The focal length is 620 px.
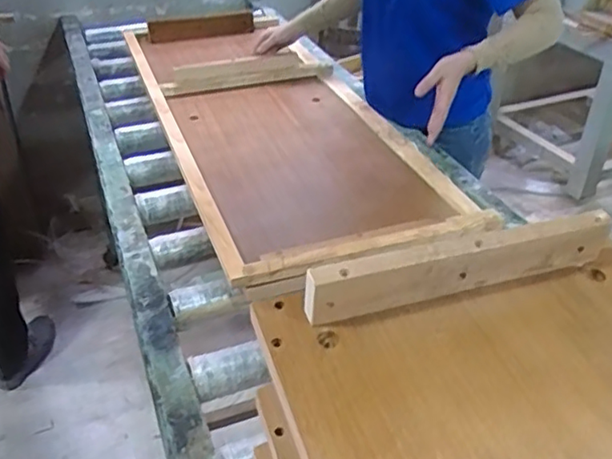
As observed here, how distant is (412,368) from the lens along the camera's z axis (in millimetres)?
528

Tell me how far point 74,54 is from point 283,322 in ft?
5.20

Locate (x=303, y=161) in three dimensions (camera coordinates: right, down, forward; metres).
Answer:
(-0.006, -0.138, 1.259)

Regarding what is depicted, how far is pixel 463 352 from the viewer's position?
551 millimetres

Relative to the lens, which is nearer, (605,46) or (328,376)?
(328,376)

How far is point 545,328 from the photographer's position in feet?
1.88

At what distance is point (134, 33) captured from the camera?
1.86 m

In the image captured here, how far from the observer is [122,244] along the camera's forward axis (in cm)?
105.2

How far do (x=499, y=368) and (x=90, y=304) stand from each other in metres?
1.66

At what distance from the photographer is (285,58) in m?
1.58

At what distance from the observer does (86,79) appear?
164.6 centimetres

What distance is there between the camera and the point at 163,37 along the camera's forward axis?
1.74 m

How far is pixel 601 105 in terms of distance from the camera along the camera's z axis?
2184mm

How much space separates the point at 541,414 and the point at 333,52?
220.7 centimetres

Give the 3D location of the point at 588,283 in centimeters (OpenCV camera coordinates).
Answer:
(28.3, 5.5, 62.4)

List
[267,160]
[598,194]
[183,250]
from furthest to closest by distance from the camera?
[598,194], [267,160], [183,250]

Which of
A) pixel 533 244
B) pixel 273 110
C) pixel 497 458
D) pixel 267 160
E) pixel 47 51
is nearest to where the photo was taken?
pixel 497 458

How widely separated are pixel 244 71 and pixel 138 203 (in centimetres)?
53.8

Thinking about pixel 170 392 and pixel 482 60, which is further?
pixel 482 60

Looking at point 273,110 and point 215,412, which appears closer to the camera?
point 215,412

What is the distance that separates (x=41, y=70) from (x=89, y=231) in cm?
57.6

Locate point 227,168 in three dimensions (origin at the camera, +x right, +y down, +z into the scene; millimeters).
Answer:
(-158, -123, 1253)

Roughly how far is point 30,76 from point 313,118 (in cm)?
121.2
